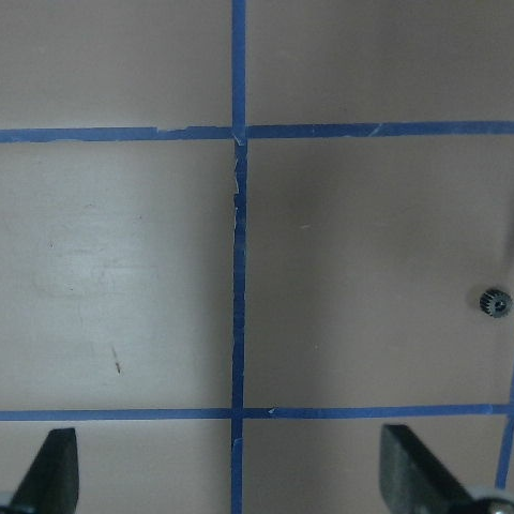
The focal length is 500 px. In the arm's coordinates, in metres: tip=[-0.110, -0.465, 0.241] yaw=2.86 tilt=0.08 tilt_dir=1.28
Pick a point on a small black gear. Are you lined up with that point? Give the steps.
Small black gear: pixel (495, 302)
Spot straight below the gripper: (204, 270)
Error right in the picture ≈ 0.238 m
Error up in the picture ≈ -0.030 m
Picture right, in the arm's axes = (cos(yaw), sin(yaw)) = (cos(2.86), sin(2.86)) = (-0.961, 0.278)
Picture up, in the arm's axes = (-sin(yaw), cos(yaw)) = (-0.278, -0.961)
Move = error right * picture right + error up * picture up = 0.238 * (-0.961, 0.278) + (-0.030) * (-0.278, -0.961) = (-0.220, 0.095) m
Goal = tip + move = (-0.110, -0.465) + (-0.220, 0.095) = (-0.330, -0.370) m
Distance to move = sqrt((-0.220)^2 + 0.095^2) = 0.240 m
Lined up (within 0.02 m)? 0.240 >= 0.02, so no
